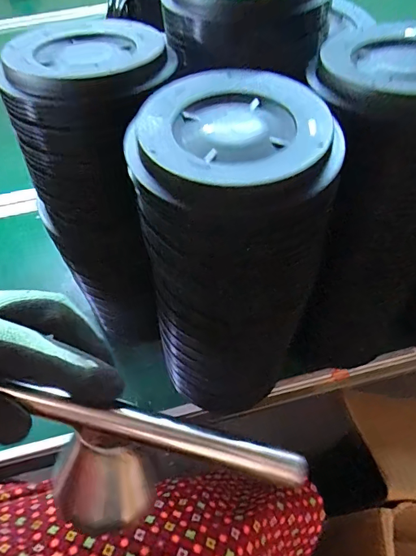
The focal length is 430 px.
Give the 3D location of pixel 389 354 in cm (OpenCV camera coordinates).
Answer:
(19.6, 8.3, 46.5)

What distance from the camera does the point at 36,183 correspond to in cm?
31.8

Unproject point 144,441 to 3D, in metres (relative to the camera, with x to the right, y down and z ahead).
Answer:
(-0.033, 0.084, 0.223)

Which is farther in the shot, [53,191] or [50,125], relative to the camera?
[53,191]

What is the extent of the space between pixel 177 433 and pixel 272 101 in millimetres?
197

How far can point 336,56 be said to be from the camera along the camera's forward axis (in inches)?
11.20

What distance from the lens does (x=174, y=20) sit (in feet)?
1.005

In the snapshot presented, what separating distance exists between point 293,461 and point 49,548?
194 millimetres

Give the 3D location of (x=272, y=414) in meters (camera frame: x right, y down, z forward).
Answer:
(0.109, 0.230, 0.729)

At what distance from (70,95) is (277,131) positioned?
12.8cm

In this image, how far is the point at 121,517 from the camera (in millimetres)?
238

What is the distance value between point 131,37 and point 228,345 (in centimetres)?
26.5

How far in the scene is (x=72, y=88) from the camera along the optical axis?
260 mm

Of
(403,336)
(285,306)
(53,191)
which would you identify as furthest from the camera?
(403,336)

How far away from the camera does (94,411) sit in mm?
227

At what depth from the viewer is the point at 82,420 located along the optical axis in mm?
225

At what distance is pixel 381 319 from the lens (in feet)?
1.369

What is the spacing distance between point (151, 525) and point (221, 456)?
0.128 metres

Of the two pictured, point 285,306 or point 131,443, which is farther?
point 285,306

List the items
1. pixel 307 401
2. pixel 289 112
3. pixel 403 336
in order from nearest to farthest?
pixel 289 112 < pixel 403 336 < pixel 307 401

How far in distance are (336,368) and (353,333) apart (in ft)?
0.185

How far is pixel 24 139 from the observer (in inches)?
11.46

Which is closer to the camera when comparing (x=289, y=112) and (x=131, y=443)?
(x=131, y=443)
